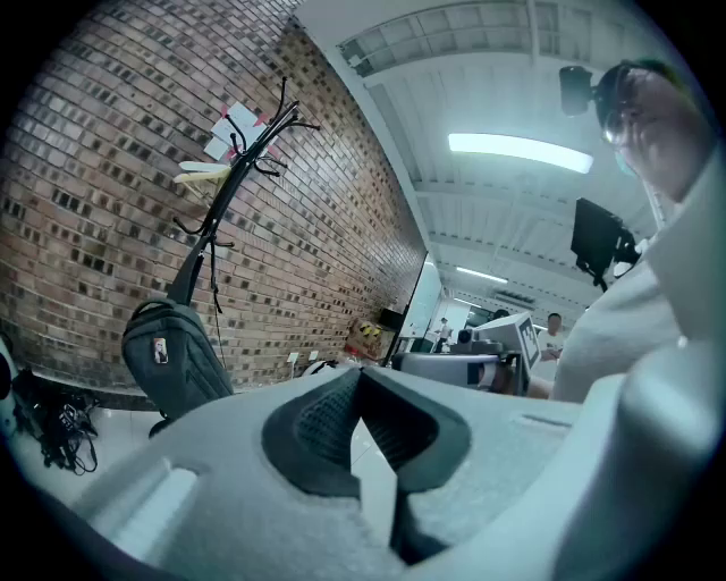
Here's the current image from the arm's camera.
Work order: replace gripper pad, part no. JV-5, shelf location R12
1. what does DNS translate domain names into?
IP addresses
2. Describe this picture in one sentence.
A fisheye view from a gripper shows a brick-walled room with a black coat stand, a dark backpack, and a person leaning in on the right under ceiling lights.
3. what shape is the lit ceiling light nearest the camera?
It's a long, narrow rectangle that looks slightly curved through the lens.
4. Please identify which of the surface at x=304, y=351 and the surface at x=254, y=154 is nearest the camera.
the surface at x=254, y=154
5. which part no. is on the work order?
The part number is JV-5.
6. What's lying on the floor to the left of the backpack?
a tangle of black cables or gear
